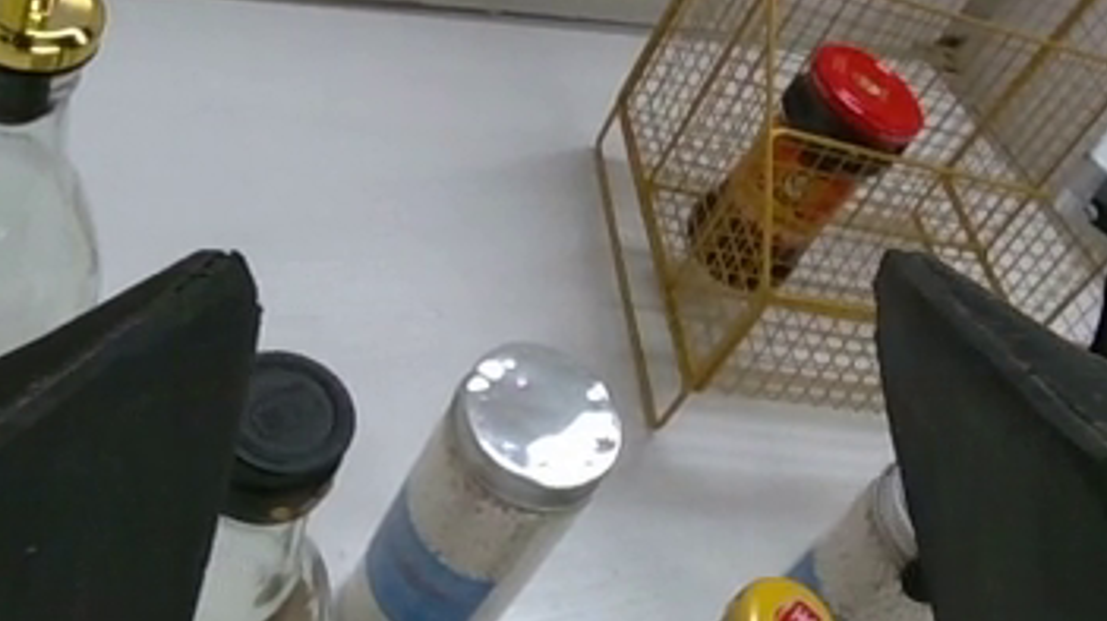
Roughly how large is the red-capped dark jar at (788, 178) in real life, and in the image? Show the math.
Real size ≈ 14.6 cm
Edges: (706, 269), (889, 68)
Apparent size = √((889 − 706)² + (269 − 68)²) = 272 px
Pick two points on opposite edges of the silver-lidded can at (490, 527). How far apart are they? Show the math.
Real size ≈ 5.4 cm
Edges: (414, 471), (537, 563)
Apparent size = √((537 − 414)² + (563 − 471)²) = 154 px
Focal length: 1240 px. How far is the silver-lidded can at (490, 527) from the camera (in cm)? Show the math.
Distance from the camera = focal length × real size / apparent size = 1240 × 5.4 / 154 = 43.5 cm
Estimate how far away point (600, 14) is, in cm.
91.5
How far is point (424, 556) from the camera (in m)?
0.434
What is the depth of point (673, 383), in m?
0.659
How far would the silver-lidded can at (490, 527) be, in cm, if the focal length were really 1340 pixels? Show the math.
Distance from the camera = focal length × real size / apparent size = 1340 × 5.4 / 154 = 47.0 cm
